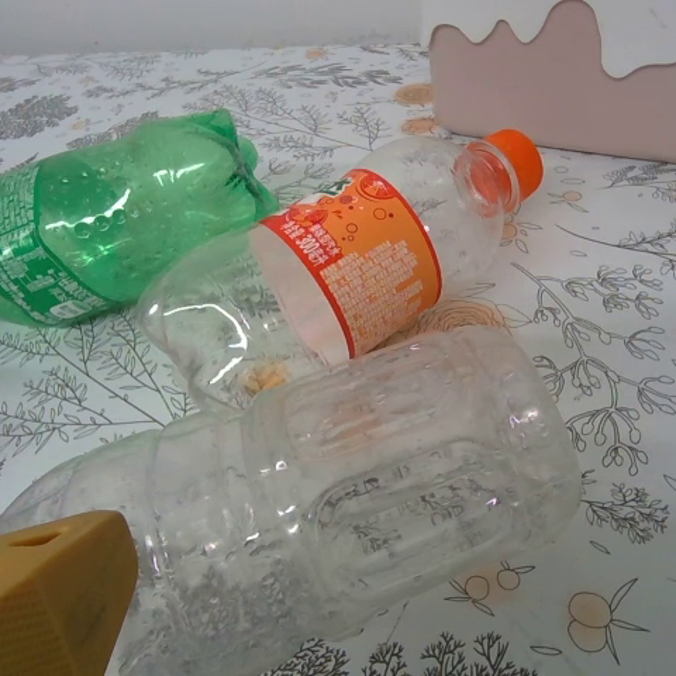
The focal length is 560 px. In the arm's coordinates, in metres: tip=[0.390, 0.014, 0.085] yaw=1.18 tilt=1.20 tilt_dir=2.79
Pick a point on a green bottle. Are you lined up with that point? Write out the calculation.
Green bottle: at (65, 235)
Spot straight below the gripper: (437, 646)
Offset right in the image ≈ -0.129 m
Offset up in the image ≈ 0.124 m
Image right, in the arm's axes = (cos(yaw), sin(yaw)) = (cos(1.18), sin(1.18)) = (0.381, 0.925)
Image up, in the arm's axes = (-sin(yaw), cos(yaw)) = (-0.925, 0.381)
Move = offset right × image right + offset up × image up = -0.129 × (0.381, 0.925) + 0.124 × (-0.925, 0.381) = (-0.164, -0.072) m
Goal = tip + move = (0.390, 0.014) + (-0.164, -0.072) = (0.226, -0.058) m
Length of the move = √((-0.164)² + (-0.072)²) = 0.179 m
Lined up (within 0.02 m)? 0.179 ≥ 0.02, so no
